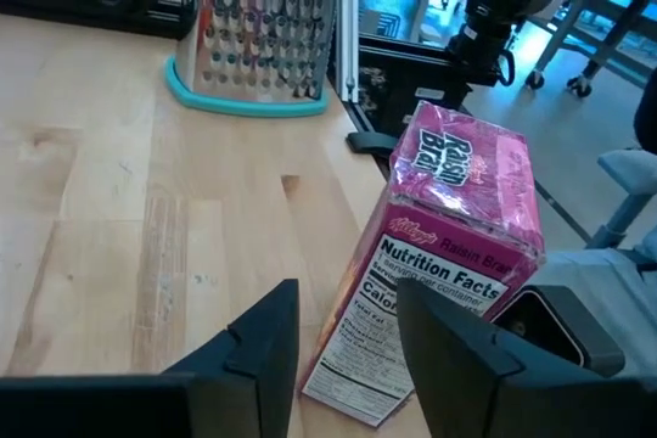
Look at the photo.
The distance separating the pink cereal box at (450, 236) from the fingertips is 3 centimetres.
